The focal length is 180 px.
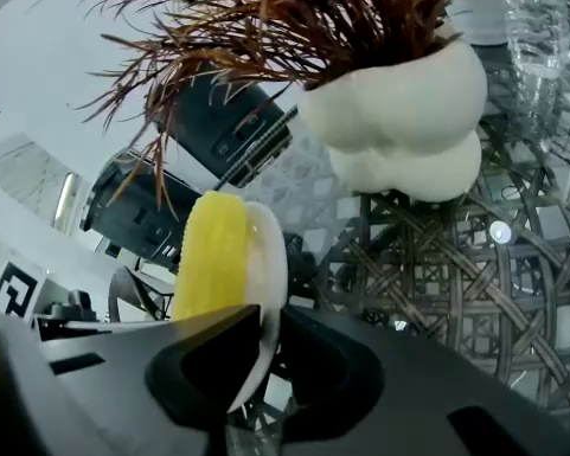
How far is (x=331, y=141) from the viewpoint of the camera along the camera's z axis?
0.297 feet

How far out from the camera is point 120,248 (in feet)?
4.646

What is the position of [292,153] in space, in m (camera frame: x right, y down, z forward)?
(0.010, -0.101, 0.233)

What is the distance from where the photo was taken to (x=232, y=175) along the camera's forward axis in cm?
30.6

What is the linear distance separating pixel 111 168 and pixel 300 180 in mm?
1211

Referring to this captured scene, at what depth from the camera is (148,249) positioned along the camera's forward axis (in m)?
1.064

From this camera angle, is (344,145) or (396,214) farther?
(396,214)

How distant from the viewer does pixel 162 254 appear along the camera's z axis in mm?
1123

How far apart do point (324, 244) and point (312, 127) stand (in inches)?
3.43

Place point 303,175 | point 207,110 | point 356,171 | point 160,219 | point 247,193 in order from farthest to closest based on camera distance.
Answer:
point 160,219, point 207,110, point 247,193, point 303,175, point 356,171

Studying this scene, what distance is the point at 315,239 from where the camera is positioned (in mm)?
148

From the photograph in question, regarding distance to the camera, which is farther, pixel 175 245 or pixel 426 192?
pixel 175 245

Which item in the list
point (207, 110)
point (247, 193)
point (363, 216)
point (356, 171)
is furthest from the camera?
point (207, 110)

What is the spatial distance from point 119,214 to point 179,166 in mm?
746

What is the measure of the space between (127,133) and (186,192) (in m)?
0.808

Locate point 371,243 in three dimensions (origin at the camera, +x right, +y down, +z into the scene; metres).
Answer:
(0.060, 0.011, 0.119)

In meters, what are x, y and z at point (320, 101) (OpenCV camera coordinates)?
(0.017, -0.058, 0.072)

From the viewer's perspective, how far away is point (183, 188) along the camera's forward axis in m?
1.161

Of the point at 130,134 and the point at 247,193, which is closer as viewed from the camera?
the point at 247,193

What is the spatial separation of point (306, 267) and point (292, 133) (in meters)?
0.214

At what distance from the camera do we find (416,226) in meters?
0.104

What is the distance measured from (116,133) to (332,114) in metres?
1.872

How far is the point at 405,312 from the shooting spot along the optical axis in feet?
0.285
